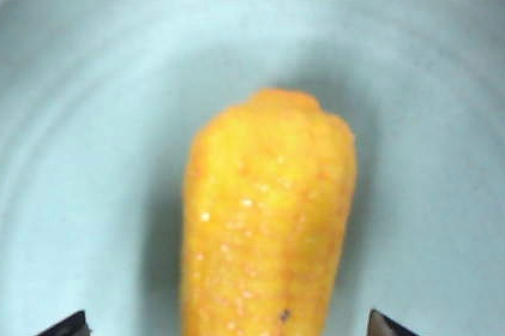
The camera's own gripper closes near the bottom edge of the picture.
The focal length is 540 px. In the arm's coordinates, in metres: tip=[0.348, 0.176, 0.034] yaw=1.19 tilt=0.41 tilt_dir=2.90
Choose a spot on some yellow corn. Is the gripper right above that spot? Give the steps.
Yellow corn: at (271, 167)
Where the gripper would land: (228, 324)
Error right in the picture ≈ 0.010 m
Error up in the picture ≈ 0.036 m
Picture right, in the arm's axes = (cos(yaw), sin(yaw)) = (cos(1.19), sin(1.19)) = (0.372, 0.928)
Picture up, in the arm's axes = (-sin(yaw), cos(yaw)) = (-0.928, 0.372)
Move = error right × picture right + error up × picture up = 0.010 × (0.372, 0.928) + 0.036 × (-0.928, 0.372) = (-0.030, 0.023) m
Target = tip + move = (0.348, 0.176) + (-0.030, 0.023) = (0.318, 0.199) m
Distance to move = √((-0.030)² + 0.023²) = 0.038 m
Lined up (within 0.02 m)? 0.038 ≥ 0.02, so no
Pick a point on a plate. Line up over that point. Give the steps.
Plate: at (23, 204)
Where the gripper would land: (228, 324)
Error right in the picture ≈ -0.059 m
Error up in the picture ≈ 0.030 m
Picture right, in the arm's axes = (cos(yaw), sin(yaw)) = (cos(1.19), sin(1.19)) = (0.372, 0.928)
Picture up, in the arm's axes = (-sin(yaw), cos(yaw)) = (-0.928, 0.372)
Move = error right × picture right + error up × picture up = -0.059 × (0.372, 0.928) + 0.030 × (-0.928, 0.372) = (-0.050, -0.044) m
Target = tip + move = (0.348, 0.176) + (-0.050, -0.044) = (0.298, 0.132) m
Distance to move = √((-0.050)² + (-0.044)²) = 0.067 m
Lined up before the move (within 0.02 m)? 0.067 ≥ 0.02, so no
